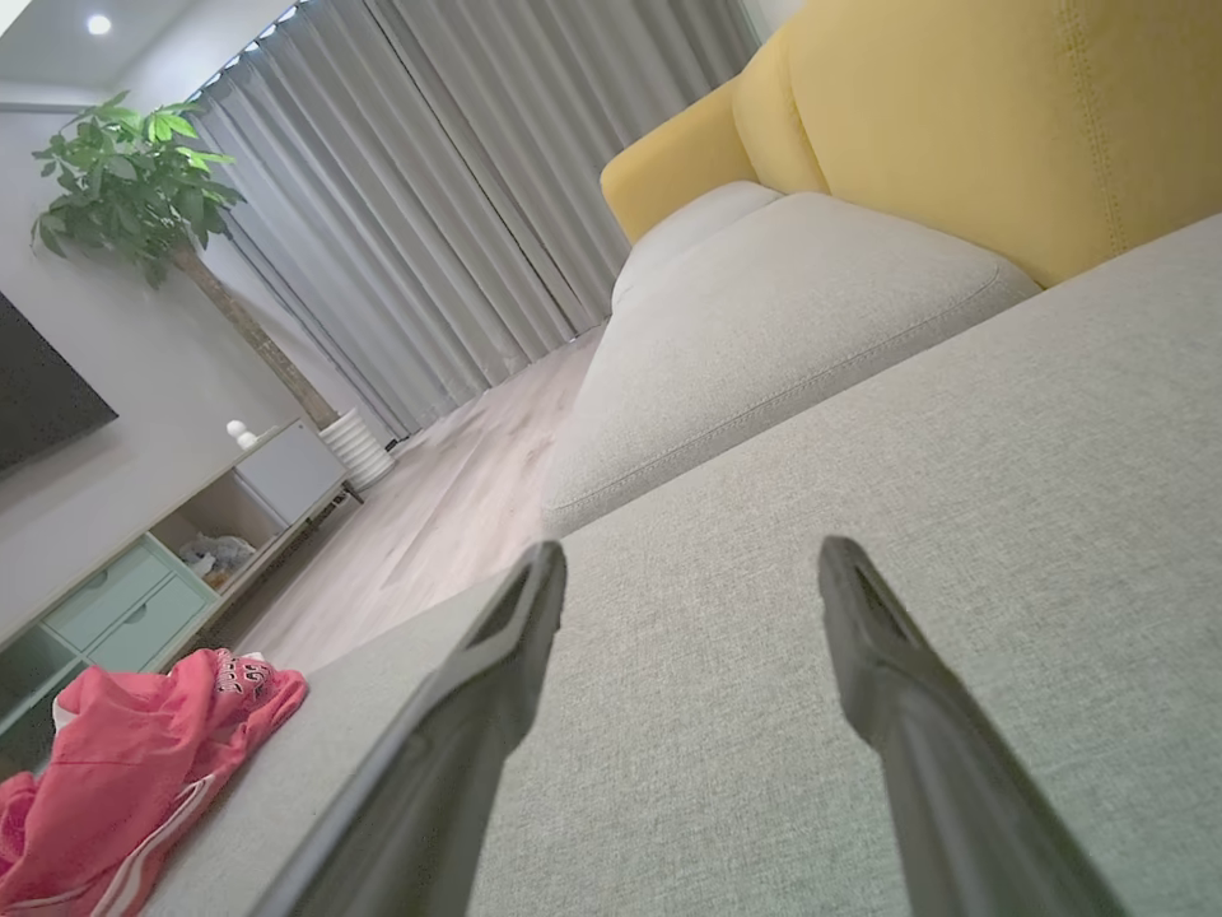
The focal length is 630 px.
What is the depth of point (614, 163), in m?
2.65
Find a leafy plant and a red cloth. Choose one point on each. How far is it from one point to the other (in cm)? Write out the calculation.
Leafy plant: at (141, 201), depth ≈ 255.5 cm
Red cloth: at (158, 734), depth ≈ 40.4 cm
Difference across the image ≈ 241.5 cm
Depth difference = 255.5 - 40.4 = 215.1 cm
Distance = √(difference across the image² + depth difference²) = √(241.5² + 215.1²) = 323.4 cm
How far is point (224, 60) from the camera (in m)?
2.97
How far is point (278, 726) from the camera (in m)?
0.47
